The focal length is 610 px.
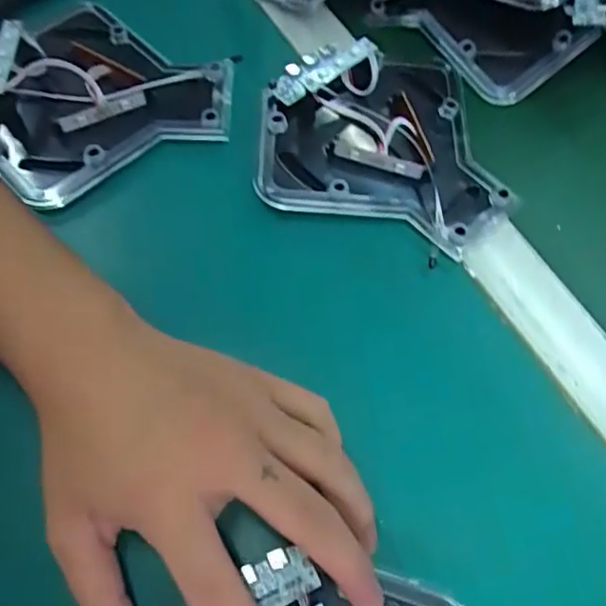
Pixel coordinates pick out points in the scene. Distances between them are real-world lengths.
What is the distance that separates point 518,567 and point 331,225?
0.196 m

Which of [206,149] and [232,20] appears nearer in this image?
[206,149]

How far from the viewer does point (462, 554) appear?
0.307 meters

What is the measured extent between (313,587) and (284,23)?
366 millimetres

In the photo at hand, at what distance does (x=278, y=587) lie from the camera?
243mm

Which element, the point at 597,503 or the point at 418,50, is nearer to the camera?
the point at 597,503

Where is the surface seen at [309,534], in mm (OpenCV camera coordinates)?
(2, 87, 231)

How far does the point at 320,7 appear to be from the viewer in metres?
0.403

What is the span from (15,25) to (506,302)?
321mm

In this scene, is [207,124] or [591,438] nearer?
[591,438]

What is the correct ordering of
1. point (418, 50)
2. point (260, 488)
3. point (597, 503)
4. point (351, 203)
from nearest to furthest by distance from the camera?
point (260, 488), point (597, 503), point (351, 203), point (418, 50)

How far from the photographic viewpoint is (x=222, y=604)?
0.208 m

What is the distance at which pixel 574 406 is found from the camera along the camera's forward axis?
299 millimetres

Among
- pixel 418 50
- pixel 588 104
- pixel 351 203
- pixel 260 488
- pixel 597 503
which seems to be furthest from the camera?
pixel 418 50

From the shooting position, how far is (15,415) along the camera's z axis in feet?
0.871

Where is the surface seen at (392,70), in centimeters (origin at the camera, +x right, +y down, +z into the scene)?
(5.5, -14.4, 38.0)

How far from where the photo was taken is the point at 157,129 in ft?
1.147

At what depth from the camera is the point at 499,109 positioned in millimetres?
395

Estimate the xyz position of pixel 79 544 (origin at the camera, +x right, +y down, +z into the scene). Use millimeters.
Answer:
(-86, 93, 236)

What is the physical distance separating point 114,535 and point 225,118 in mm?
233

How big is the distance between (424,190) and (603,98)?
0.141m

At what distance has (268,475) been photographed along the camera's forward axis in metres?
0.228

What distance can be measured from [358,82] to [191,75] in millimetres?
99
